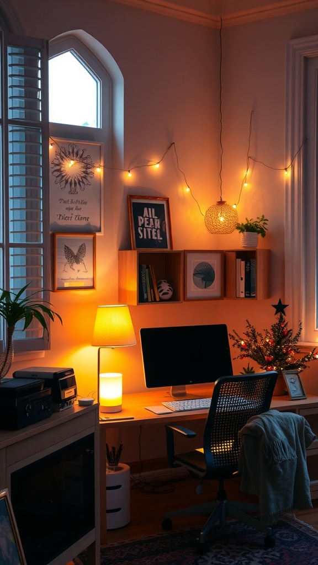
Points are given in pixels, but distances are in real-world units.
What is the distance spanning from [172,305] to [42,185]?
4.40ft

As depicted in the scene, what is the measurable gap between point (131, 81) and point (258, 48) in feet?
3.13

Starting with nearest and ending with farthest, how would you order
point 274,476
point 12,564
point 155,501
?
1. point 12,564
2. point 274,476
3. point 155,501

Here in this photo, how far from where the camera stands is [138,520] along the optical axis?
348 centimetres

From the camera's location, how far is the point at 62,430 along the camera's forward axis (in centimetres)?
265

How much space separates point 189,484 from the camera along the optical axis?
13.2ft

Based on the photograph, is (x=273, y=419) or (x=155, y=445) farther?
(x=155, y=445)

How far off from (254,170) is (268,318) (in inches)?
41.3

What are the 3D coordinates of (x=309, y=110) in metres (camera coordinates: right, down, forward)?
(1.01, -1.16, 4.00)

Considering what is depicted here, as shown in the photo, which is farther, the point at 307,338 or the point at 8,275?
the point at 307,338

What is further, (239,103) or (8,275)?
(239,103)

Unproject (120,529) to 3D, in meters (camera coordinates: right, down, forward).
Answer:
(-0.22, 1.40, 3.36)

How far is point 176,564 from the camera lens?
2994mm

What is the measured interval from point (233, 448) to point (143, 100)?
2.32 meters

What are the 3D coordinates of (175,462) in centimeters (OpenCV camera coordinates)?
(9, 102, 335)

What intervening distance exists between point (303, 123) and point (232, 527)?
2.59 m

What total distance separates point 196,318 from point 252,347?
61 centimetres

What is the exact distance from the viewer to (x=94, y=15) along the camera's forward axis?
378 centimetres

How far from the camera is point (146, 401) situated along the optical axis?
371 cm

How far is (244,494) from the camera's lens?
12.7ft

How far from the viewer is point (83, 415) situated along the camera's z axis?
283 centimetres

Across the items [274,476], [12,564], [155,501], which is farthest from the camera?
[155,501]

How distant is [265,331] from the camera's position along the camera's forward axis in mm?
3936
